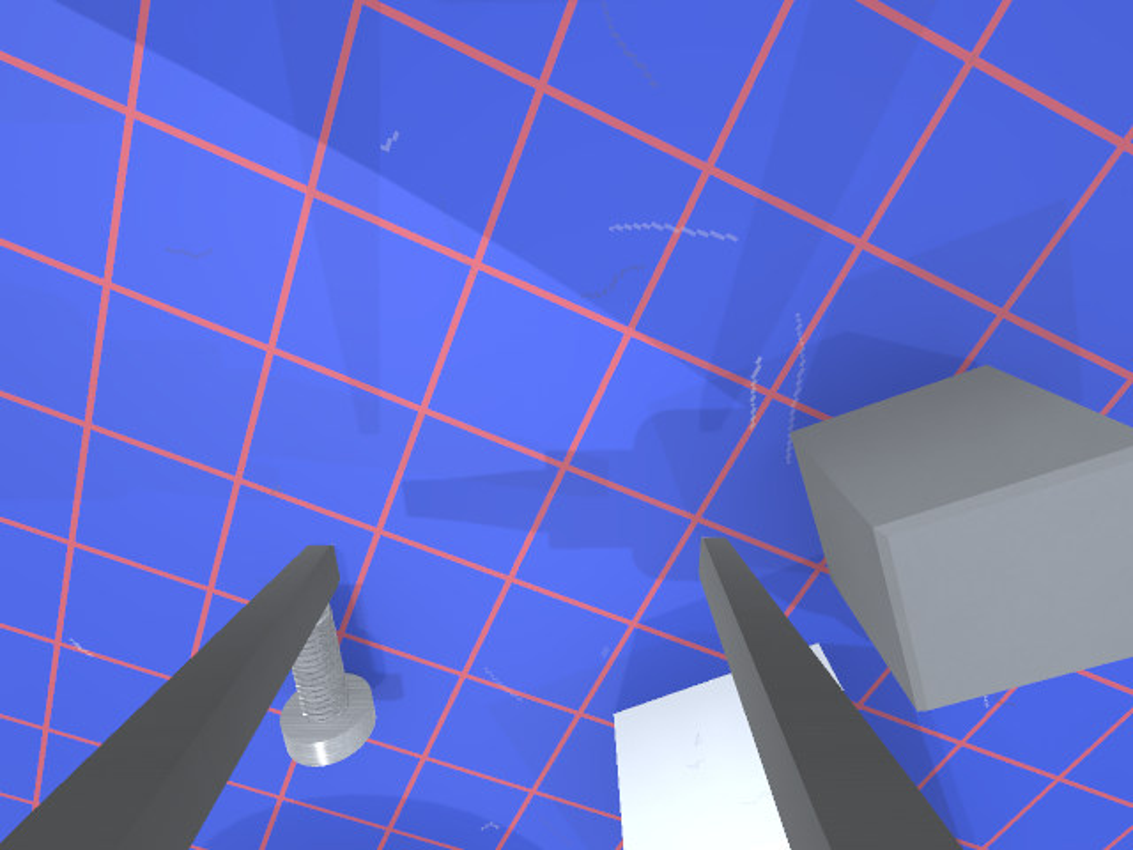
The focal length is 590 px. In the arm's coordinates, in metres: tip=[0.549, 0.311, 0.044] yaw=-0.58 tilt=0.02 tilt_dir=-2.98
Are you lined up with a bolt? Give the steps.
Bolt: at (326, 702)
Where the gripper would land: (527, 494)
Error right in the picture ≈ -0.044 m
Error up in the picture ≈ -0.042 m
Picture right, in the arm's axes = (cos(yaw), sin(yaw)) = (cos(-0.58), sin(-0.58)) = (0.836, -0.548)
Picture up, in the arm's axes = (-sin(yaw), cos(yaw)) = (0.548, 0.836)
Move = error right × picture right + error up × picture up = -0.044 × (0.836, -0.548) + (-0.042) × (0.548, 0.836) = (-0.060, -0.011) m
Target = tip + move = (0.549, 0.311) + (-0.060, -0.011) = (0.489, 0.300) m
Distance to move = √((-0.060)² + (-0.011)²) = 0.061 m
Lined up (within 0.02 m)? 0.061 ≥ 0.02, so no
